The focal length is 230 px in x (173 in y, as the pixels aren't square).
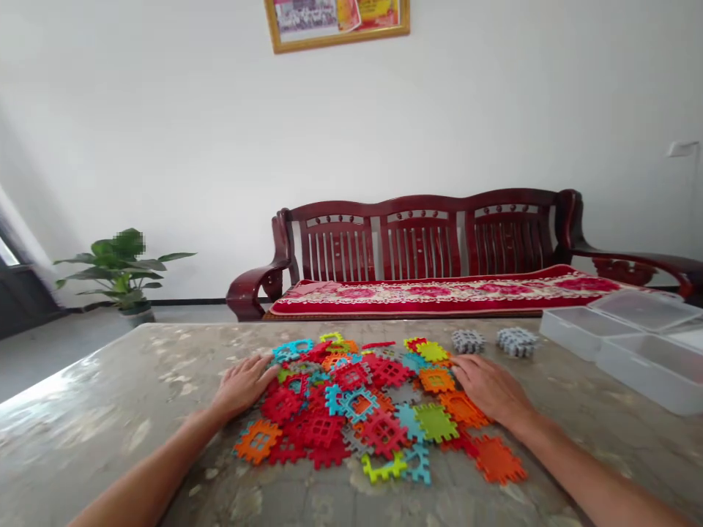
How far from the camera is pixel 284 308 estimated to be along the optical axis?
1.017 metres

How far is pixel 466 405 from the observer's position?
0.371 metres

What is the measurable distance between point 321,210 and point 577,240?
147.1cm

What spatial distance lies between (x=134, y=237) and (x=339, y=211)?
132.9 centimetres

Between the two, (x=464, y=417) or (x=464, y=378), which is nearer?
(x=464, y=417)

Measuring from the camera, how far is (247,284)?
3.147 feet

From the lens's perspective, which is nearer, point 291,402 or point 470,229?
point 291,402

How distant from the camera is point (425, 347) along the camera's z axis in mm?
504

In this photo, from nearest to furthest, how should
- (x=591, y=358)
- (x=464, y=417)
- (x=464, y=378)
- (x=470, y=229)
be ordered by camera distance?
1. (x=464, y=417)
2. (x=464, y=378)
3. (x=591, y=358)
4. (x=470, y=229)

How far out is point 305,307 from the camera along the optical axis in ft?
3.341

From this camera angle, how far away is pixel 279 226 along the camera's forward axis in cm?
134.1

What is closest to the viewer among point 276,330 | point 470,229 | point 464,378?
point 464,378

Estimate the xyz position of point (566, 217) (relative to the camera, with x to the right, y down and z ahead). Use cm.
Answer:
(117.6, -33.7, 127.5)

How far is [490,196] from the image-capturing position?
1355mm

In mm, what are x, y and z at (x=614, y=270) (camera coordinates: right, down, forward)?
(1257, 46, 1125)

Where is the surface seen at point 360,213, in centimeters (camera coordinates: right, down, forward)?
(5.6, -41.1, 140.8)

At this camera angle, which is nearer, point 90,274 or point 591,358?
point 591,358

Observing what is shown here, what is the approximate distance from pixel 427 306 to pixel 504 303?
30.2 centimetres

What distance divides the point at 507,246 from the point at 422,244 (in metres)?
0.486

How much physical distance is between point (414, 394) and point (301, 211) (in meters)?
1.351

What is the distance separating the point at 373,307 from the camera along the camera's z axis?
3.182 feet

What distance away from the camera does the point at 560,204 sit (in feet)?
4.201

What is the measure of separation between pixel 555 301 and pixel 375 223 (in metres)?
0.968
